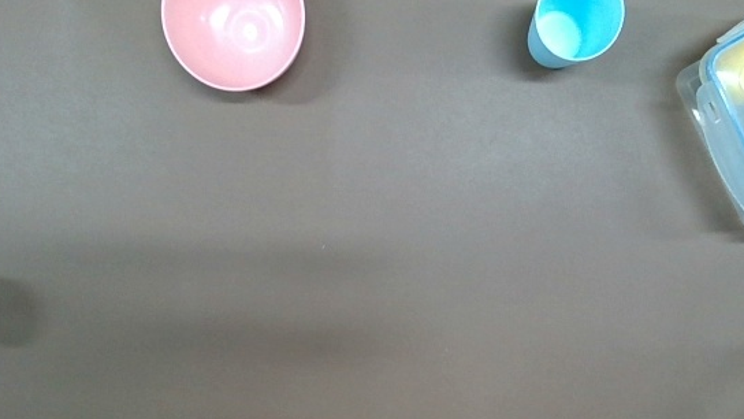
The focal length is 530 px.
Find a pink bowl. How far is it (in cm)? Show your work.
Position in the image: (231, 0)
Endpoints: (162, 18), (304, 18)
Size in the image = 304 - 162 = 142 px
Real size ≈ 13.4 cm
Distance from the camera = focal length · real size / size in the image = 530 · 13.4 / 142 = 50.0 cm
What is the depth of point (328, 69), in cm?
54.6
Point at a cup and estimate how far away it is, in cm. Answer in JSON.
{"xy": [579, 17], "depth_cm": 51.7}
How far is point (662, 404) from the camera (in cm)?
59.7
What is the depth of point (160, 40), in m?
0.546
